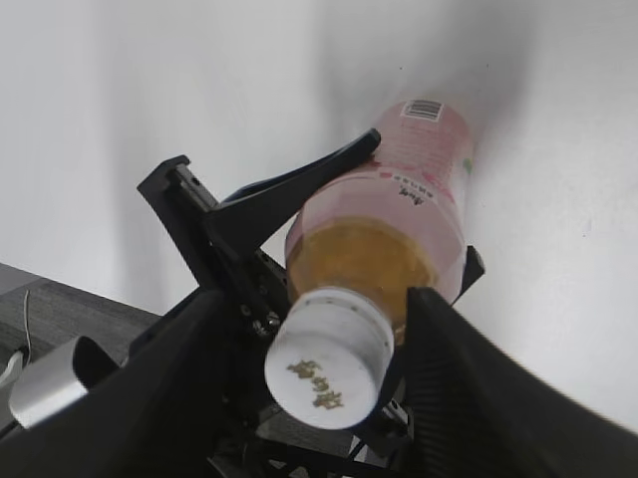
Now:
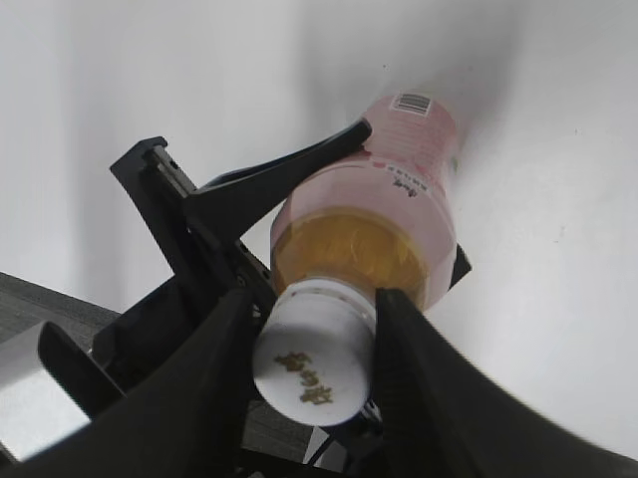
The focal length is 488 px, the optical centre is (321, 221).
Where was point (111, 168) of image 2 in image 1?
[138, 188]
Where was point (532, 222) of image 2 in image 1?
[557, 218]
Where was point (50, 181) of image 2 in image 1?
[93, 194]
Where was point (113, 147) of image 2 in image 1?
[148, 160]
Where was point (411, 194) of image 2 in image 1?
[416, 202]
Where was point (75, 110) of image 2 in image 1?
[112, 126]
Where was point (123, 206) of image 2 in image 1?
hidden
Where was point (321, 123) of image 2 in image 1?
[341, 128]
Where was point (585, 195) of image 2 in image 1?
[610, 189]
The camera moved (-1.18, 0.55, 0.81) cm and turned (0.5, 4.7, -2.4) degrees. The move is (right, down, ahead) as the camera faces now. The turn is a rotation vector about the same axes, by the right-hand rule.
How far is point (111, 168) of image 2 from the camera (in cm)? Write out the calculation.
Same point in image 1: (138, 188)
Lens distortion: small
Corrected for the turn = (138, 188) rotated by (-0.5, -4.7, 2.4) degrees = (92, 182)
Parallax in x = 92 - 111 = -19 px
Pixels from centre = 92 - 321 = -229 px
Depth = (focal length · move right - pixels from centre · move ahead) / parallax = (488 · (-1.18) - (-229) · 0.81) / (-19) = (-575.84 - (-185.49)) / (-19) = -390.35 / (-19) = 20.5 cm
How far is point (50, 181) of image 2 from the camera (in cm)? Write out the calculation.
Same point in image 1: (93, 194)
Lens distortion: small
Corrected for the turn = (93, 194) rotated by (-0.5, -4.7, 2.4) degrees = (44, 186)
Parallax in x = 44 - 50 = -6 px, too small to triangulate
Depth by eye ≈ 48.9 cm
